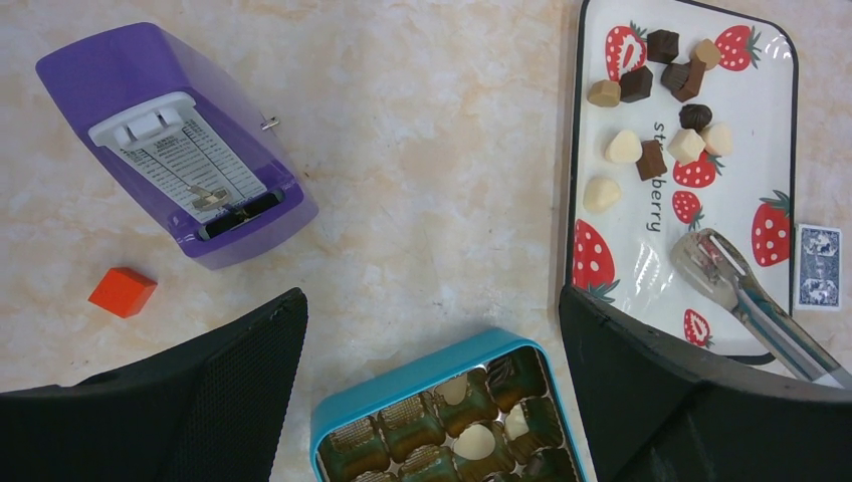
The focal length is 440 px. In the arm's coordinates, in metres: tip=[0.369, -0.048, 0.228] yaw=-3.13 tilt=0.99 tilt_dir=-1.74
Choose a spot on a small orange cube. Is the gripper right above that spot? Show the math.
Small orange cube: at (123, 291)
Spot straight below the gripper: (365, 289)
Gap right in the image ≈ -0.162 m
Gap up in the image ≈ -0.002 m
Image right, in the arm's axes = (cos(yaw), sin(yaw)) = (cos(-3.13), sin(-3.13)) = (-1.000, -0.012)
Image up, in the arm's axes = (-sin(yaw), cos(yaw)) = (0.012, -1.000)
Move = gap right · image right + gap up · image up = -0.162 · (-1.000, -0.012) + (-0.002) · (0.012, -1.000) = (0.162, 0.004) m
Target = tip + move = (0.369, -0.048) + (0.162, 0.004) = (0.531, -0.044) m
Distance to move = √(0.162² + 0.004²) = 0.162 m
Lined up (within 0.02 m)? 0.162 ≥ 0.02, so no
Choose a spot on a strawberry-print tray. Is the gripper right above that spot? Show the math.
Strawberry-print tray: at (725, 193)
Spot straight below the gripper: (365, 289)
Gap right in the image ≈ 0.367 m
Gap up in the image ≈ 0.098 m
Image right, in the arm's axes = (cos(yaw), sin(yaw)) = (cos(-3.13), sin(-3.13)) = (-1.000, -0.012)
Image up, in the arm's axes = (-sin(yaw), cos(yaw)) = (0.012, -1.000)
Move = gap right · image right + gap up · image up = 0.367 · (-1.000, -0.012) + 0.098 · (0.012, -1.000) = (-0.366, -0.102) m
Target = tip + move = (0.369, -0.048) + (-0.366, -0.102) = (0.003, -0.150) m
Distance to move = √((-0.366)² + (-0.102)²) = 0.380 m
Lined up (within 0.02 m)? 0.380 ≥ 0.02, so no
